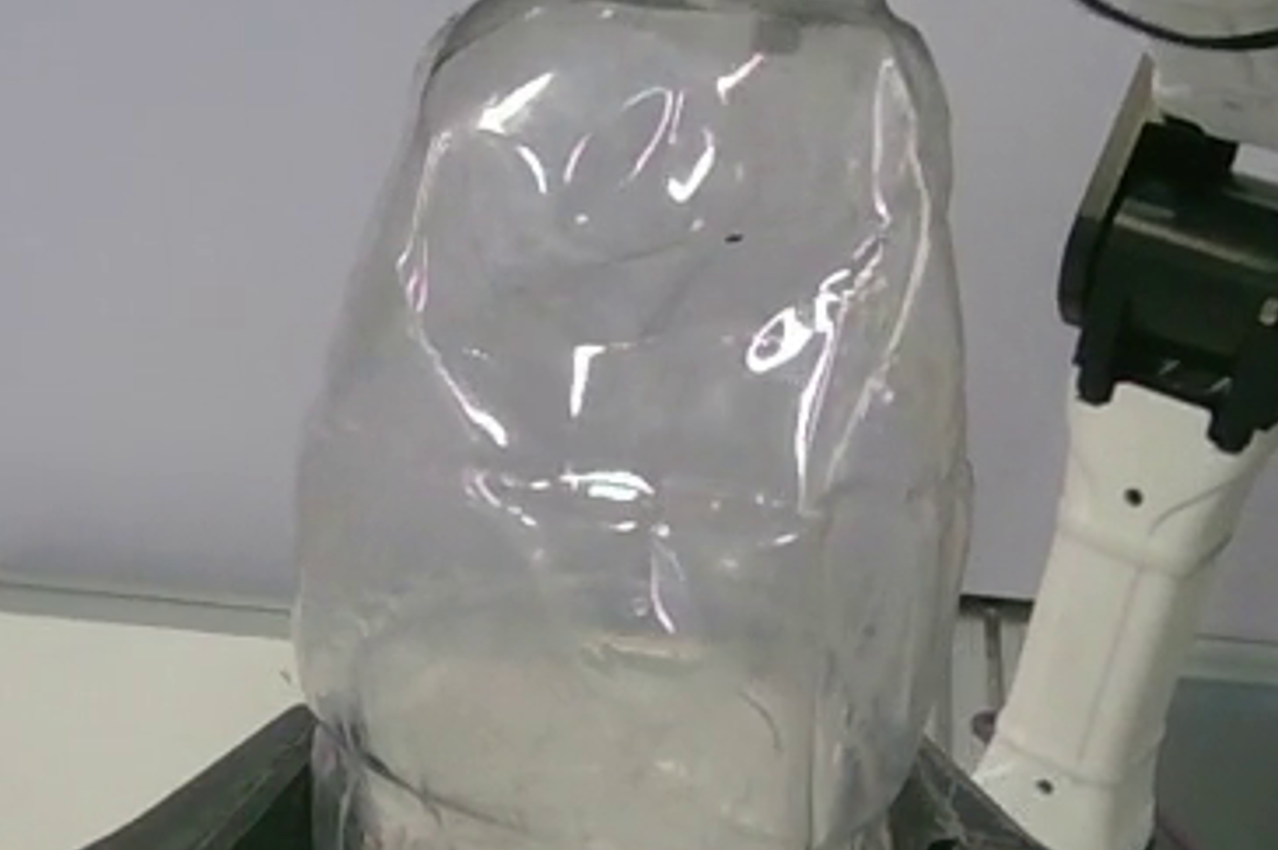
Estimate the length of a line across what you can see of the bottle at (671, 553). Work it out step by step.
Real span ≈ 4.8 cm
Endpoints: (301, 546), (956, 559)
Span in pixels = √((956 − 301)² + (559 − 546)²) = 655 px
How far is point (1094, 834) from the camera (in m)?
0.560
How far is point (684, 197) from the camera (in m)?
0.099
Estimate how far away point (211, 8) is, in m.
0.767
